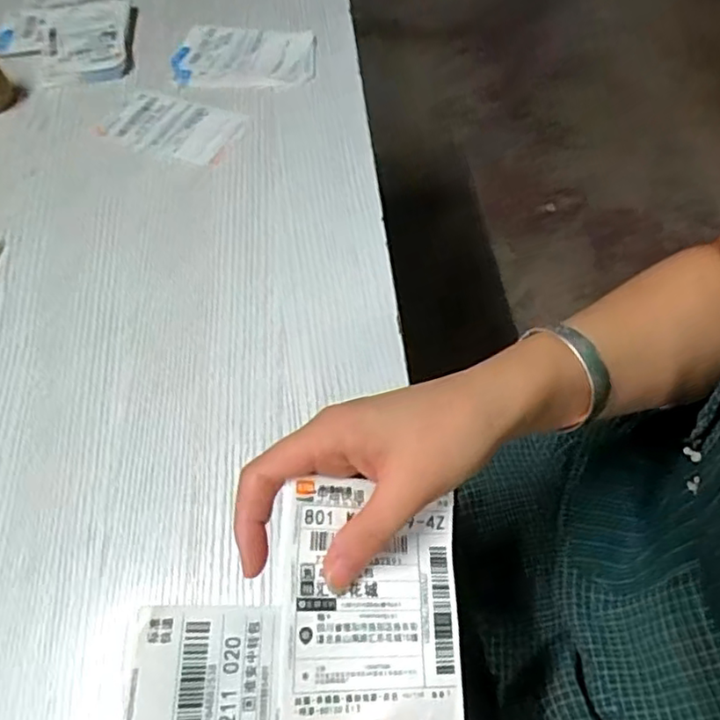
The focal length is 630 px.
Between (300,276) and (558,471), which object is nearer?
(558,471)

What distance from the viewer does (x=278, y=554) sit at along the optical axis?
0.264 metres

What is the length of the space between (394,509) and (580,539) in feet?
0.687

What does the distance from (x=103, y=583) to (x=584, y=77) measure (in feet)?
5.679

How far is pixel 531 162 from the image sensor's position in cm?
152.0

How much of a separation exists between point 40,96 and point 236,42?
7.67 inches

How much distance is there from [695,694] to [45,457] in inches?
15.81

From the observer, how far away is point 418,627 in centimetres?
26.8

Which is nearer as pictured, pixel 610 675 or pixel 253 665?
pixel 253 665

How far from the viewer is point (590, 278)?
4.344 feet

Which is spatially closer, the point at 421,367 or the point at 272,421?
the point at 272,421

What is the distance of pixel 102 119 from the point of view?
598mm

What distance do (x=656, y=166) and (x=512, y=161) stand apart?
1.195 feet

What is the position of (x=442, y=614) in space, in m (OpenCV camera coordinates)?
(0.036, 0.112, 0.273)

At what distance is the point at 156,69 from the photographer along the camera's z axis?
63.0 centimetres

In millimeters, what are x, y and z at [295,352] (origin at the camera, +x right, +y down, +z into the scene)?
(-45, -5, 444)

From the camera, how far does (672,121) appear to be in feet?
5.473

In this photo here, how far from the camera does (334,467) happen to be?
275 millimetres

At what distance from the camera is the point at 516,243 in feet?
4.551

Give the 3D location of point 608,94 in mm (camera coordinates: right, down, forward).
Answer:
(668, -712, 1663)

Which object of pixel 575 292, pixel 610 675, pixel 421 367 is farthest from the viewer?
pixel 421 367

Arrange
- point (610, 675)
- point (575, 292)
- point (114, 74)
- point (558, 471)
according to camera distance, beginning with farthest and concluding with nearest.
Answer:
1. point (575, 292)
2. point (114, 74)
3. point (558, 471)
4. point (610, 675)

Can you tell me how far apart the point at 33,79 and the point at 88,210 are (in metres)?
0.194
